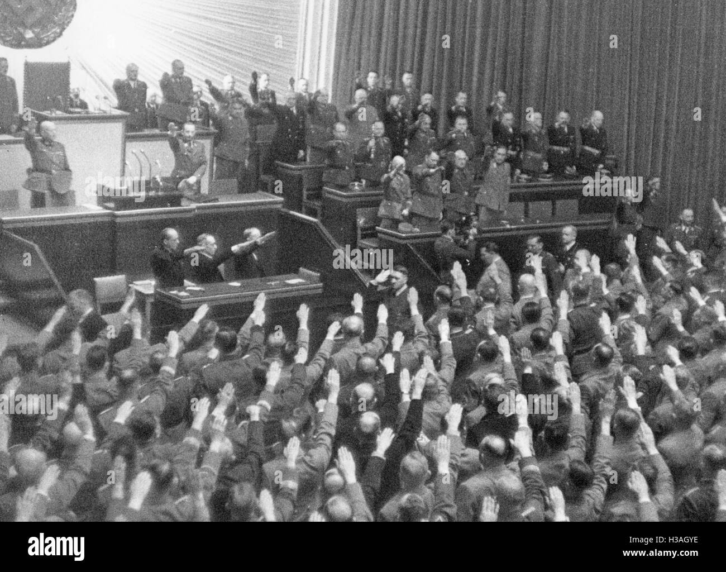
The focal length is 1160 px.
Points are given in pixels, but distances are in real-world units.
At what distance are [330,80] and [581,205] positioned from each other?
15.6ft

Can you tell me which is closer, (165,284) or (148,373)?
(148,373)

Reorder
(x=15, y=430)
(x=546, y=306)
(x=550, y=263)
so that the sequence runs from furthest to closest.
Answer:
(x=550, y=263) → (x=546, y=306) → (x=15, y=430)

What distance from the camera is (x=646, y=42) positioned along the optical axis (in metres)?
13.6

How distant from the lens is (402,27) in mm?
15266

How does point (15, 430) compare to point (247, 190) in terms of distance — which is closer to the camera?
point (15, 430)

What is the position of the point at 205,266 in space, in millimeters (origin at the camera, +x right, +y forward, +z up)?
(-1259, 9305, 154)

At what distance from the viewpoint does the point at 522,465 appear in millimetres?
5531

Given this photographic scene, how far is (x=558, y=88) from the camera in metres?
14.2

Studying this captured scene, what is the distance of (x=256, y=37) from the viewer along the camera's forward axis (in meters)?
15.4

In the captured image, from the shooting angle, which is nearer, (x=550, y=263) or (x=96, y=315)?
(x=96, y=315)

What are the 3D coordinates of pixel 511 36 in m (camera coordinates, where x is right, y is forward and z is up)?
(1.85, 14.43, 3.10)

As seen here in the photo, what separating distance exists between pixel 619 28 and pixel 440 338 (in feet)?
24.7

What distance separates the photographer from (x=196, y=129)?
11805 millimetres

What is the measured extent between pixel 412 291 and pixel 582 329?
119 centimetres

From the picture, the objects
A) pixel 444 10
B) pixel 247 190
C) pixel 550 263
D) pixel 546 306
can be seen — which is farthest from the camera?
pixel 444 10

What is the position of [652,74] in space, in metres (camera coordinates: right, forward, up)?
(3.39, 13.60, 2.48)

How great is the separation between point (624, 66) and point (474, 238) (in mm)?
4260

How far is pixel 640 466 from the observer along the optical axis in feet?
18.7

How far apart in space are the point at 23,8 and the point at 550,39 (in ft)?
20.6

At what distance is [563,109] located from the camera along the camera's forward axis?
1414 cm

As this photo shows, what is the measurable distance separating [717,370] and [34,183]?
6.24 m

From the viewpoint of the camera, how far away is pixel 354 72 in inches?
615
